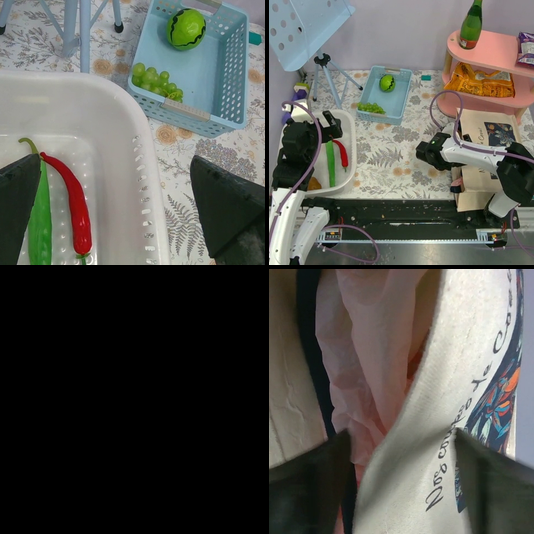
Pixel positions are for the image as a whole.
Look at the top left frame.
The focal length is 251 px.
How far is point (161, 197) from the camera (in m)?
0.263
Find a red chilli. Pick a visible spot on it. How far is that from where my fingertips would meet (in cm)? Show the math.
Where the fingertips would meet: pixel (113, 159), depth: about 14.9 cm
Red chilli: pixel (72, 201), depth: about 35.9 cm
Forward = object depth - fingertip depth = 35.9 - 14.9 = 21.0 cm
Right of the fingertips: about -6.1 cm
Down from the fingertips: about 8.6 cm
Distance = sqrt(forward^2 + right^2 + down^2) = sqrt(21.0^2 + (-6.1)^2 + 8.6^2) = 23.5 cm
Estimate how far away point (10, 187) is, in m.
0.107
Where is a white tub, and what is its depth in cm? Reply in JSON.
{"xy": [43, 85], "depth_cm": 30.9}
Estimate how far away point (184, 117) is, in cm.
43.2
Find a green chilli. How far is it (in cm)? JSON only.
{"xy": [41, 230], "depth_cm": 33.1}
